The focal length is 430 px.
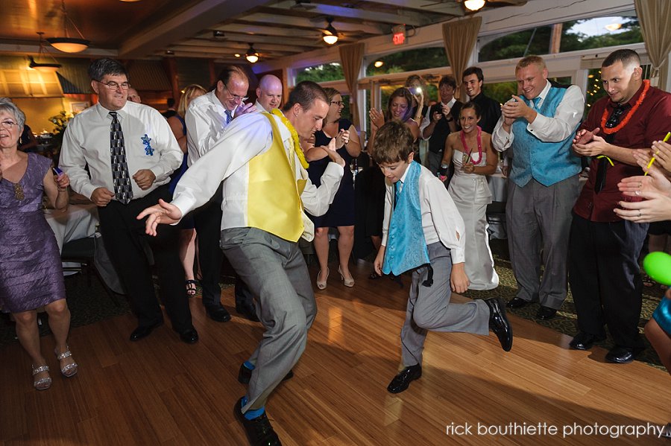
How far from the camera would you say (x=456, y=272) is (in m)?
2.10

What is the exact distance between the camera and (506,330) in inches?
91.8

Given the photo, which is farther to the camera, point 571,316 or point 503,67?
point 503,67

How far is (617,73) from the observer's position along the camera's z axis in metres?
2.23

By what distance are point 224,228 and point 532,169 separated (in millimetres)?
2169

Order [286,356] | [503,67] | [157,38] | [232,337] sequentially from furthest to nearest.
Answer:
[157,38] → [503,67] → [232,337] → [286,356]

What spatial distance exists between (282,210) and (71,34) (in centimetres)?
1007

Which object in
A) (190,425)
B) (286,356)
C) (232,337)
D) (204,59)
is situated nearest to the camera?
(286,356)

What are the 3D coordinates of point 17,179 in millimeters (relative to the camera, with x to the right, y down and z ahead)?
(-1685, -229, 2262)

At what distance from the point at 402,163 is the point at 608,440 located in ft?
5.13

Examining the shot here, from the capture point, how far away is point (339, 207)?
11.8 ft

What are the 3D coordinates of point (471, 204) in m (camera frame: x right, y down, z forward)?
(1.14, -0.16, 3.59)

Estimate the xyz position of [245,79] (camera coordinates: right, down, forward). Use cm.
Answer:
(-65, -104, 308)

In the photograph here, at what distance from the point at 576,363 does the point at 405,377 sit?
1.05m

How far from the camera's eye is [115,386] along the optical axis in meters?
2.44

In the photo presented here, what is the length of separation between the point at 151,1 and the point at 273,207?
6917 mm

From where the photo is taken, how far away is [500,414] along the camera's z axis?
82.4 inches

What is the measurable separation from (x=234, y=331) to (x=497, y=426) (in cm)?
182

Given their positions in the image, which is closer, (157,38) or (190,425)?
(190,425)

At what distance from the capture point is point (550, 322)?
305 cm

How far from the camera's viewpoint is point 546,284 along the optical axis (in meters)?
3.09

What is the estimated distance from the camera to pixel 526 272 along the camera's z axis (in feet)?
10.7

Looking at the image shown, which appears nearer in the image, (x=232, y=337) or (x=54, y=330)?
(x=54, y=330)
